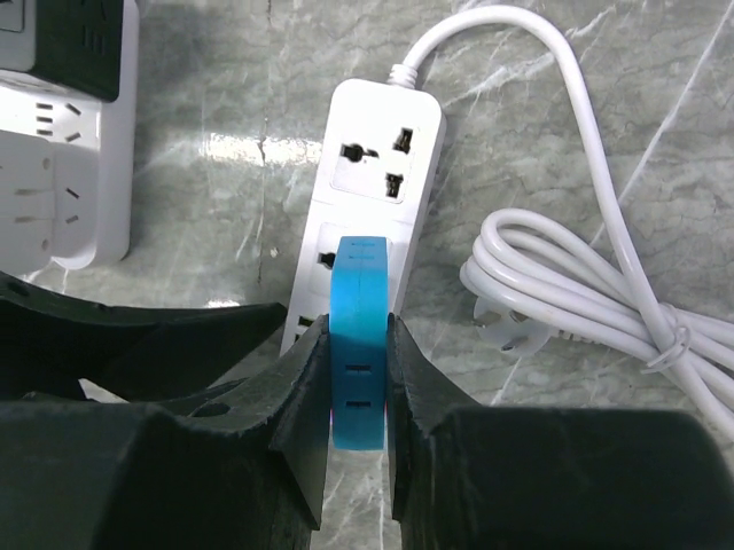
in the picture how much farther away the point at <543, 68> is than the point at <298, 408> around 5.0 inches
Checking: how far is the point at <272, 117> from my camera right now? around 9.2 inches
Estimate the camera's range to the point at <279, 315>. around 9.0 inches
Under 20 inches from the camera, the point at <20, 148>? yes
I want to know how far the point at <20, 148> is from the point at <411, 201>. around 6.8 inches
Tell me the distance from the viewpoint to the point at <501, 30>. around 8.1 inches
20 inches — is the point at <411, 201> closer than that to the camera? yes
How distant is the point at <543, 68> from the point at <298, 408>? around 7.7 inches
